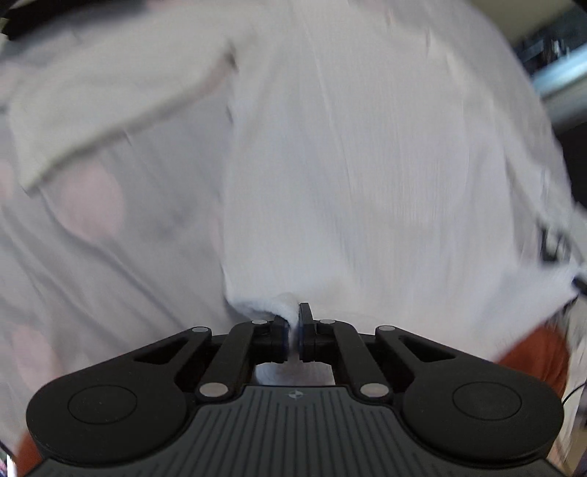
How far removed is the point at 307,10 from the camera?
0.292m

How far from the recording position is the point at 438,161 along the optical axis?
31.6 cm

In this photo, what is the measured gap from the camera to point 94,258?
0.605 feet

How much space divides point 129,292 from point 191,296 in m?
0.054

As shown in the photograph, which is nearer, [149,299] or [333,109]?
[149,299]

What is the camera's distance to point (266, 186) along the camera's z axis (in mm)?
239

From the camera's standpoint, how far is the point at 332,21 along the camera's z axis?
0.303m

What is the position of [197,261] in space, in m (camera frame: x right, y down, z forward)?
(-0.080, 0.013, 0.214)

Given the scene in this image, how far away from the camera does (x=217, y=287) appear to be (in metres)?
0.216

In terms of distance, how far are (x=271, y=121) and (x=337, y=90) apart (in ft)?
0.323

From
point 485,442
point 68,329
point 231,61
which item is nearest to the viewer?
point 485,442

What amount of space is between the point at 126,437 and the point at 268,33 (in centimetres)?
37.9

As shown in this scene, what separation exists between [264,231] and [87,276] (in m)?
0.162

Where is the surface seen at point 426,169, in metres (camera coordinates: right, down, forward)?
(0.165, -0.095, 0.305)

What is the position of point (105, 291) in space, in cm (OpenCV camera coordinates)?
(-15.7, 3.8, 18.4)

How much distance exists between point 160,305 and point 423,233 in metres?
0.279

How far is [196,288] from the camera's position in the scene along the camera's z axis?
0.689 ft

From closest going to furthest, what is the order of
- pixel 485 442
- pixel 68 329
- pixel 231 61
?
pixel 485 442 < pixel 68 329 < pixel 231 61

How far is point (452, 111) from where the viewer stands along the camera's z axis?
0.353 meters

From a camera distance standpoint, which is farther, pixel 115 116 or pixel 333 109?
pixel 333 109

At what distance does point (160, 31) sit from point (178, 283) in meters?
0.298

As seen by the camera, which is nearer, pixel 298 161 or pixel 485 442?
pixel 485 442

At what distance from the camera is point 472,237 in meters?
0.318
